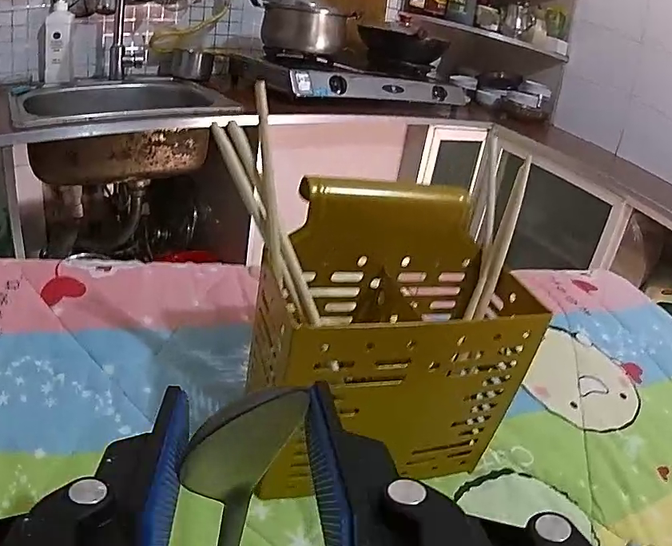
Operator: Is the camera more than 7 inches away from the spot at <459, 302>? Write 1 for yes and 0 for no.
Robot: 1
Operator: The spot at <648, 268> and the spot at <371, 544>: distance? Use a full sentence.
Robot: The real-world distance between the spot at <648, 268> and the spot at <371, 544> is approximately 66.4 inches.
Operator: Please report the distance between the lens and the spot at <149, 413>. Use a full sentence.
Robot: The camera's distance to the spot at <149, 413> comes out to 11.4 inches.
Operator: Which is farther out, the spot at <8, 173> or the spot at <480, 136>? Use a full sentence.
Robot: Of the spot at <8, 173> and the spot at <480, 136>, the more remote from the camera is the spot at <480, 136>.
